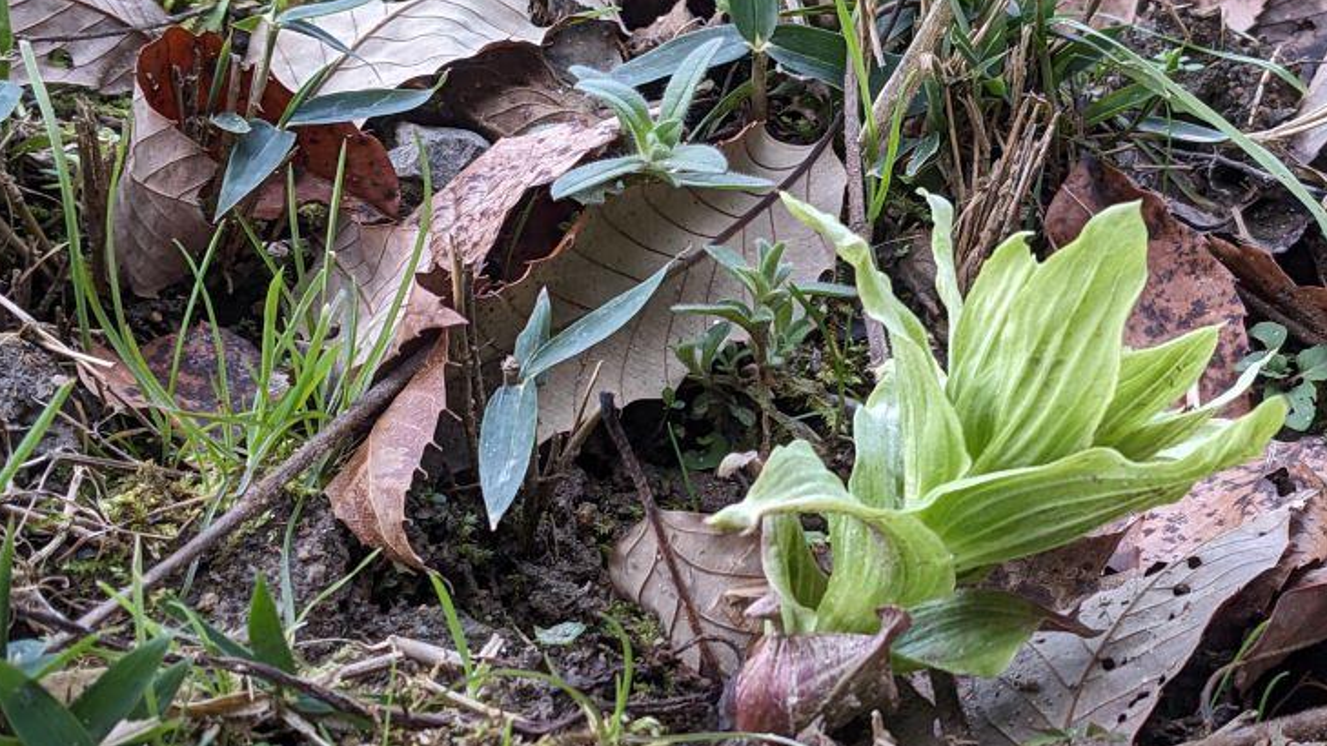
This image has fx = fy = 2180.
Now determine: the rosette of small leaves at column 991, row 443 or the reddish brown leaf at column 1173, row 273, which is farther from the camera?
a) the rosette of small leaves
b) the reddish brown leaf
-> b
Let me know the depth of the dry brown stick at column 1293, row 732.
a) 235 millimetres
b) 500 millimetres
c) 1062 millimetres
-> b
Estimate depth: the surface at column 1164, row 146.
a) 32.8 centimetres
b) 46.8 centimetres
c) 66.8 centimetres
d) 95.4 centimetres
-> c
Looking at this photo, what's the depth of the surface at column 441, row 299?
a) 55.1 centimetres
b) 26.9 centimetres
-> a
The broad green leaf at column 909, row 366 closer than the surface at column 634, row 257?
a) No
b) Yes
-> b
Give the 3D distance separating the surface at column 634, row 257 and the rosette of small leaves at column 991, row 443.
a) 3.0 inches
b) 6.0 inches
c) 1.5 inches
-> b
